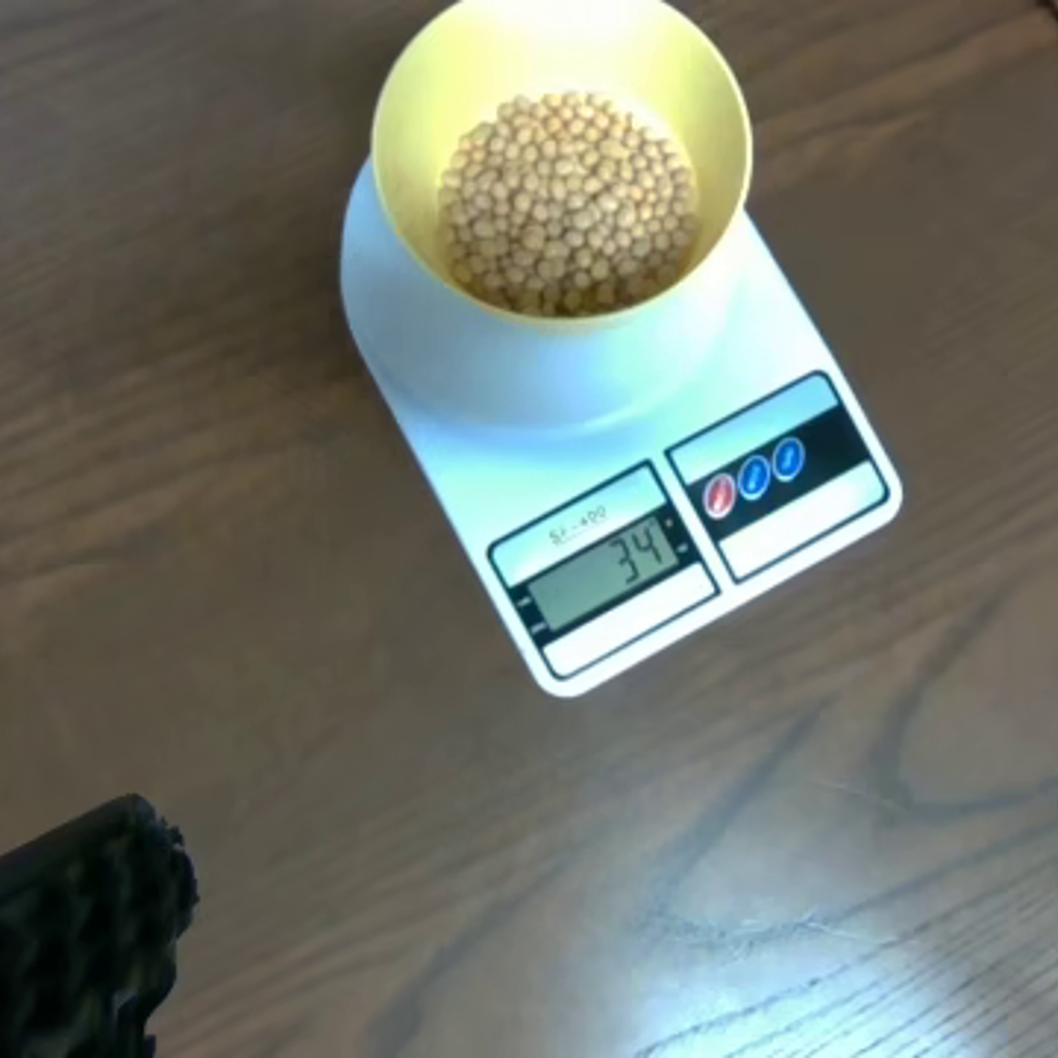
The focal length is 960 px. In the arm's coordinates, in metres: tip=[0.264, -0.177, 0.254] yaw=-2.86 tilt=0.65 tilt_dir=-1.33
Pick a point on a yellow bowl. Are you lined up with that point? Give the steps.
Yellow bowl: at (504, 48)
Where the gripper would land if lowered straight down: (615, 756)
Gap right in the picture: about -0.042 m
Gap up in the picture: about 0.237 m
Picture right, in the arm's axes = (cos(yaw), sin(yaw)) = (cos(-2.86), sin(-2.86)) = (-0.961, -0.278)
Picture up, in the arm's axes = (-sin(yaw), cos(yaw)) = (0.278, -0.961)
Move = gap right * picture right + gap up * picture up = -0.042 * (-0.961, -0.278) + 0.237 * (0.278, -0.961) = (0.106, -0.216) m
Target = tip + move = (0.264, -0.177) + (0.106, -0.216) = (0.370, -0.393) m
Distance to move = sqrt(0.106^2 + (-0.216)^2) = 0.241 m
Lined up (within 0.02 m)? 0.241 >= 0.02, so no
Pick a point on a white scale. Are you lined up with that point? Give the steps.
White scale: at (642, 518)
Where the gripper would land if lowered straight down: (615, 756)
Gap right in the picture: about 0.008 m
Gap up in the picture: about 0.084 m
Picture right, in the arm's axes = (cos(yaw), sin(yaw)) = (cos(-2.86), sin(-2.86)) = (-0.961, -0.278)
Picture up, in the arm's axes = (-sin(yaw), cos(yaw)) = (0.278, -0.961)
Move = gap right * picture right + gap up * picture up = 0.008 * (-0.961, -0.278) + 0.084 * (0.278, -0.961) = (0.016, -0.083) m
Target = tip + move = (0.264, -0.177) + (0.016, -0.083) = (0.280, -0.260) m
Distance to move = sqrt(0.016^2 + (-0.083)^2) = 0.085 m
Lined up (within 0.02 m)? 0.085 >= 0.02, so no
